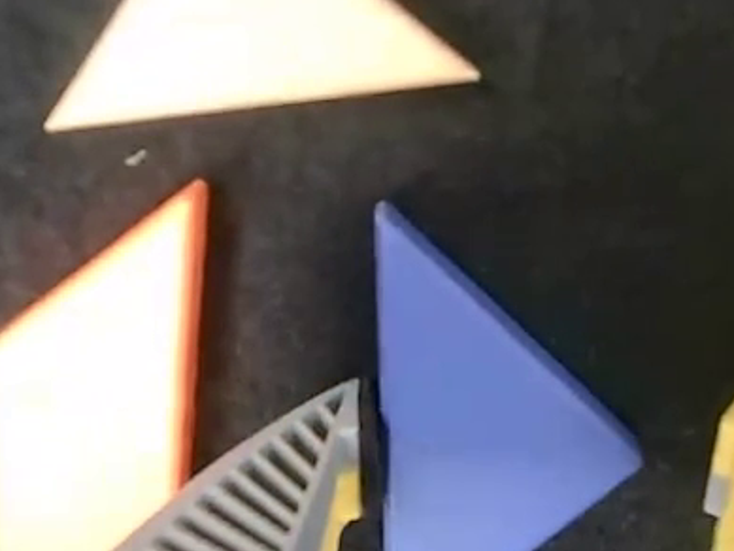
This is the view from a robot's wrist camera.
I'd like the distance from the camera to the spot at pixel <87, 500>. 4.4 in
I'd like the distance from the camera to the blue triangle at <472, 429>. 4.4 in
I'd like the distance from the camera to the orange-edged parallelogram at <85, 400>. 4.2 in
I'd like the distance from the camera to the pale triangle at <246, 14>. 3.6 in
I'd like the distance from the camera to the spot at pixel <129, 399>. 4.2 in
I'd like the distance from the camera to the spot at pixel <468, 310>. 4.2 in
